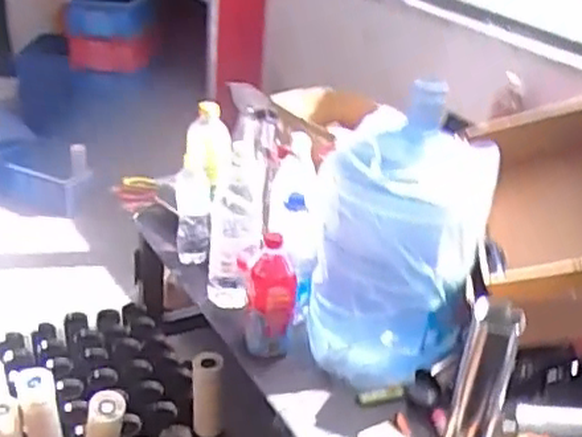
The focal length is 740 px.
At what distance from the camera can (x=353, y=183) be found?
3.633 feet

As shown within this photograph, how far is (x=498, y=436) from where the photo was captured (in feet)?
3.596

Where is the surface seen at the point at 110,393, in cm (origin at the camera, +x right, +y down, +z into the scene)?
(-32.8, 31.8, 134.8)

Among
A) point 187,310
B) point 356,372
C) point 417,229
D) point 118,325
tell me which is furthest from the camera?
point 187,310

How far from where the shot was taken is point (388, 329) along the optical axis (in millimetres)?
1205

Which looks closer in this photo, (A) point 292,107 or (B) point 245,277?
(B) point 245,277

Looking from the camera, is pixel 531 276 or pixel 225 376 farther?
pixel 225 376

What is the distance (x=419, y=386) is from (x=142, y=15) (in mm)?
1961

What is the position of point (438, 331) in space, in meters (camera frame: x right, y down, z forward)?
(0.247, 0.190, 1.230)

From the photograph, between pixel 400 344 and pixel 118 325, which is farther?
pixel 118 325

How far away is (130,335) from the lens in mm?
1843

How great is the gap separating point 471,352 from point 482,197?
10.77 inches

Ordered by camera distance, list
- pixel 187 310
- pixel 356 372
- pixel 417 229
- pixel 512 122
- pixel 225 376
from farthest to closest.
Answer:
pixel 187 310 > pixel 225 376 > pixel 512 122 > pixel 356 372 > pixel 417 229

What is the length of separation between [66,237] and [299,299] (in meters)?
1.518

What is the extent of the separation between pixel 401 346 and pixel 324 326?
0.463 ft

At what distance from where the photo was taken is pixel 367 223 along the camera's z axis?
1.143 m

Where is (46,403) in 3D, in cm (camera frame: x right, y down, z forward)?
(-46.7, 35.4, 142.6)

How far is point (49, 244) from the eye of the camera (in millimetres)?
2718

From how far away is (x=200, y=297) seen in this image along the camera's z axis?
4.743ft

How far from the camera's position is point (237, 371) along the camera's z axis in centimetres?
157.4

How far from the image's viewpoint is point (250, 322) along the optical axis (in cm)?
128.7

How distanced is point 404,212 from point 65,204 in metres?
1.952

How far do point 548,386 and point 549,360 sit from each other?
0.234 ft
